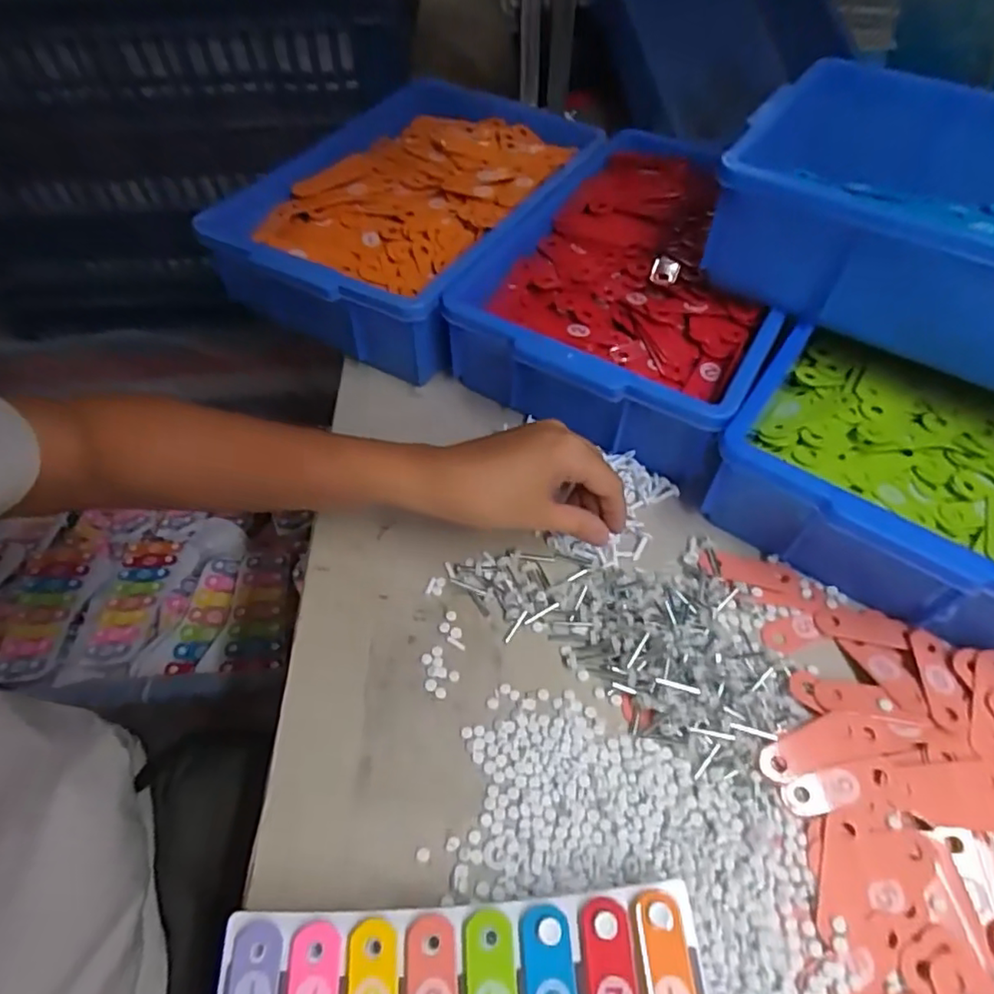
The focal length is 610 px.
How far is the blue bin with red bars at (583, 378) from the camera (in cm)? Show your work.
Edge pixels: (707, 147), (570, 429)
True span ≈ 28.7 cm
Apparent span = √((707 − 570)² + (429 − 147)²) = 314 px
Depth = focal length × true span / apparent span = 610 × 28.7 / 314 = 55.8 cm
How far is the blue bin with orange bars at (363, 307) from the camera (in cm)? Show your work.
Edge pixels: (459, 87), (296, 331)
True span ≈ 29.4 cm
Apparent span = √((459 − 296)² + (331 − 87)²) = 293 px
Depth = focal length × true span / apparent span = 610 × 29.4 / 293 = 61.2 cm
